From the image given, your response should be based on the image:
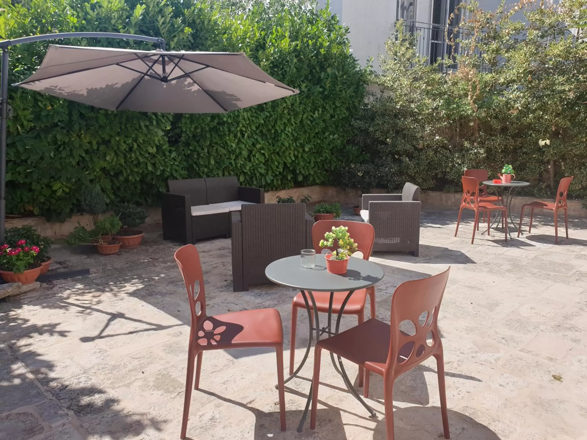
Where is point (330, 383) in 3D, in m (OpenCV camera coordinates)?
(0.24, 1.04, 2.99)

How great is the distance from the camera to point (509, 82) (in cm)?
953

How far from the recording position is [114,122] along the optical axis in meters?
7.00

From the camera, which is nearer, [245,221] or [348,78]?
[245,221]

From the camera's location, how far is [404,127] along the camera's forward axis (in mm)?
10289

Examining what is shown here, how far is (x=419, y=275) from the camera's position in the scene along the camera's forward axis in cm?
539

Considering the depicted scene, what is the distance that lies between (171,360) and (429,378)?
69.7 inches

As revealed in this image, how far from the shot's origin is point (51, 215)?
684 cm

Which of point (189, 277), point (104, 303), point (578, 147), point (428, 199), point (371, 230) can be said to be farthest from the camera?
point (428, 199)

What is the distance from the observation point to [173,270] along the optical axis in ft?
18.5

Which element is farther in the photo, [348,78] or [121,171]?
[348,78]

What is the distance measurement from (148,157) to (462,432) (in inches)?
249

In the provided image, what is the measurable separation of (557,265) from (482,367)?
3.31 metres

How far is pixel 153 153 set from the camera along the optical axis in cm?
757

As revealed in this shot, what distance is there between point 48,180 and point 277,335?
523 cm

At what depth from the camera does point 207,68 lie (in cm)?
467

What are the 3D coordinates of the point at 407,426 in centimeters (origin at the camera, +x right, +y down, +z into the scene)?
(62, 112, 254)

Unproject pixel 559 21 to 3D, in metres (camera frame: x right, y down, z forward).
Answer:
(5.31, -3.97, 9.38)

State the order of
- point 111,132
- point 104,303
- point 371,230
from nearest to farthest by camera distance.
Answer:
point 371,230 → point 104,303 → point 111,132

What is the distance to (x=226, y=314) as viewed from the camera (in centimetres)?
286

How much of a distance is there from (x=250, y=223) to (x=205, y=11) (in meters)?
4.56

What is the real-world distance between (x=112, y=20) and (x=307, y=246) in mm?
4561

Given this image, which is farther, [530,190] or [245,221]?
[530,190]
